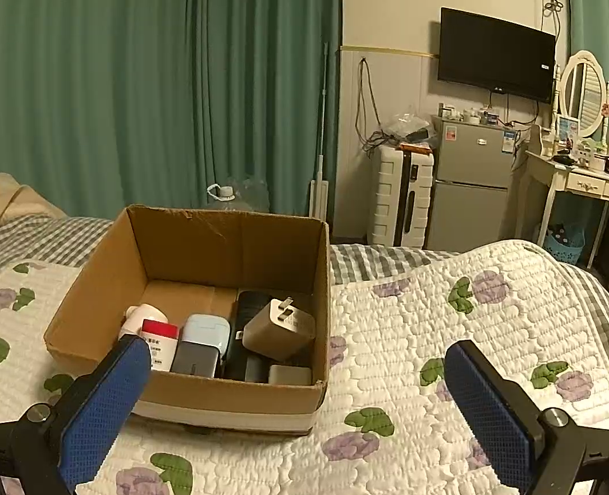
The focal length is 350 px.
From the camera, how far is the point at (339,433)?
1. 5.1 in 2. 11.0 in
2
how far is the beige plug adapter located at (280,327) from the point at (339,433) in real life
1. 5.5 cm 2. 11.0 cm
2
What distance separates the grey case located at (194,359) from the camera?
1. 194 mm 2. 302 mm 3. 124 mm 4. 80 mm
2
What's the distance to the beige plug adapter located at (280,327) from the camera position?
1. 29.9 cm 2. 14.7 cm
1
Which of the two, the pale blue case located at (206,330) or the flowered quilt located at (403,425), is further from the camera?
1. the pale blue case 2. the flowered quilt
1
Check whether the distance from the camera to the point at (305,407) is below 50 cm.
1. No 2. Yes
2
